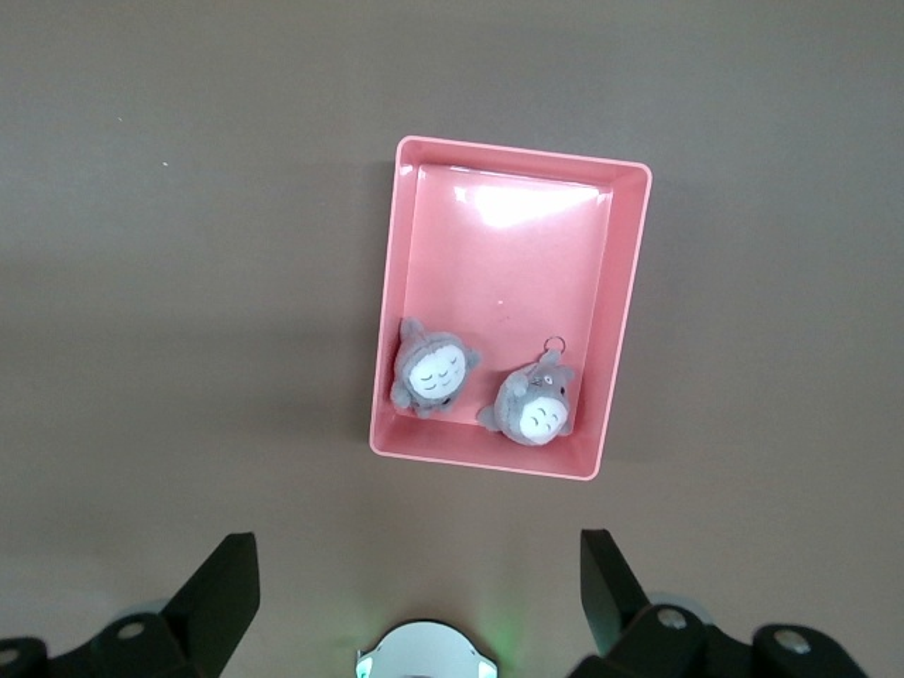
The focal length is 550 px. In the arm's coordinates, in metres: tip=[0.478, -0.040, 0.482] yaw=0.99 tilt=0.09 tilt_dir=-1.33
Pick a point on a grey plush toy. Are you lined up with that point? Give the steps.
Grey plush toy: at (434, 363)
Going straight down, the gripper lands at: (468, 315)
Error right in the image ~ -0.035 m
Error up in the image ~ -0.042 m
Image right, in the arm's axes = (cos(yaw), sin(yaw)) = (cos(0.99), sin(0.99)) = (0.549, 0.836)
Image up, in the arm's axes = (-sin(yaw), cos(yaw)) = (-0.836, 0.549)
Move = error right * image right + error up * image up = -0.035 * (0.549, 0.836) + (-0.042) * (-0.836, 0.549) = (0.016, -0.052) m
Goal = tip + move = (0.478, -0.040) + (0.016, -0.052) = (0.494, -0.092) m
Length of the move = sqrt(0.016**2 + (-0.052)**2) = 0.054 m
Lined up (within 0.02 m)? 0.054 >= 0.02, so no
